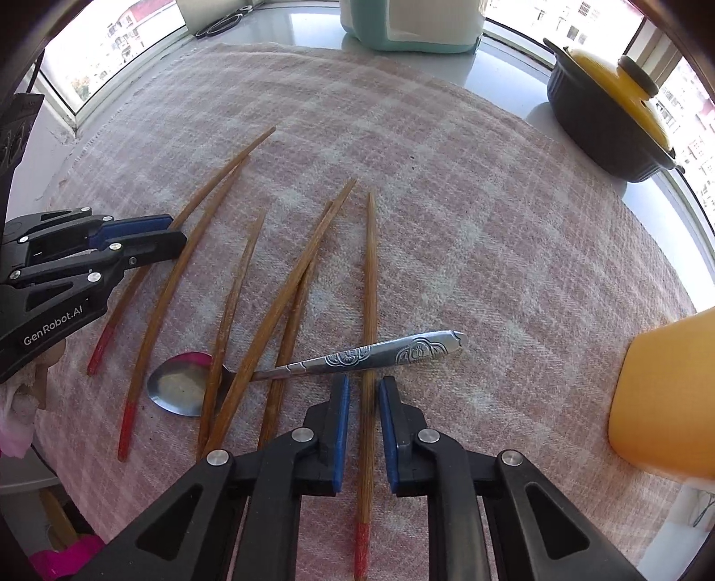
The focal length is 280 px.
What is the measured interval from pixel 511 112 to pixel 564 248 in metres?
0.136

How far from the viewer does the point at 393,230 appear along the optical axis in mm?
141

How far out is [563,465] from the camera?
0.114 m

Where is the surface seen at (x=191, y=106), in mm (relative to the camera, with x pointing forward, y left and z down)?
(172, 163, -198)

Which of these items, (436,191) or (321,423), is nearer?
(321,423)

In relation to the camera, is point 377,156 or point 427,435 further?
point 377,156

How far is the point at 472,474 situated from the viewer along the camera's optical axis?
0.207 ft

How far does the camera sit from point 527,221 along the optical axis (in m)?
0.144

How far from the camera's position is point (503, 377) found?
0.413 feet

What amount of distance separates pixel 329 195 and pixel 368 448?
135 millimetres

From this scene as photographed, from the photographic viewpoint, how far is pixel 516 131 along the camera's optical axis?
162 millimetres

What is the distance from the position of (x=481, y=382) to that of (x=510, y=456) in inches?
2.56

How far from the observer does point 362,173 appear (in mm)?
149

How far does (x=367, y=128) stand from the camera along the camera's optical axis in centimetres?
15.8

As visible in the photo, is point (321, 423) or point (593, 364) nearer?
point (321, 423)

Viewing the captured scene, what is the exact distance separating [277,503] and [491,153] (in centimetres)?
21.8

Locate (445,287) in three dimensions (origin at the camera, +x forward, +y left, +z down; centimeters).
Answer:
(13.5, -4.3, -1.2)

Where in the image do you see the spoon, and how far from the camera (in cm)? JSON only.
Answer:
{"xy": [312, 369], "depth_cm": 12.4}
